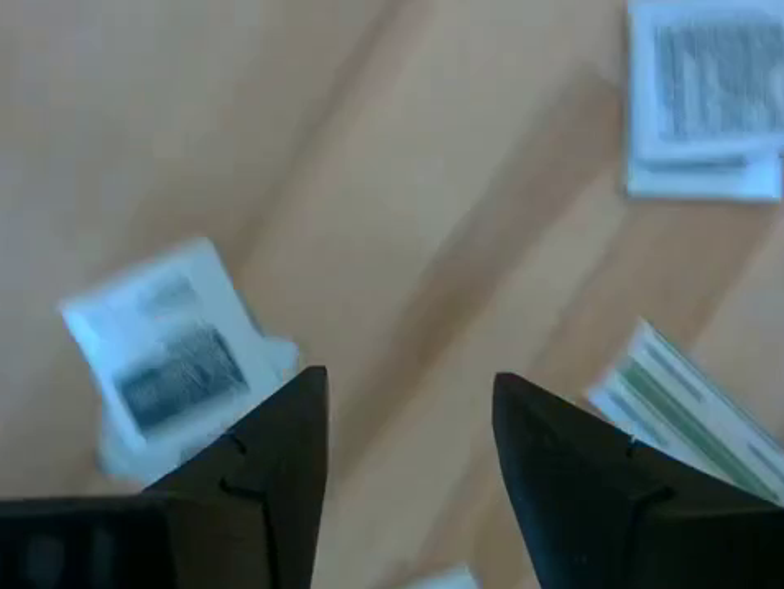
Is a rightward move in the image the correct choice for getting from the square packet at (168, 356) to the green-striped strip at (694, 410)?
yes

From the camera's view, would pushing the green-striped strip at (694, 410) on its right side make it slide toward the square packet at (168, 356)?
yes

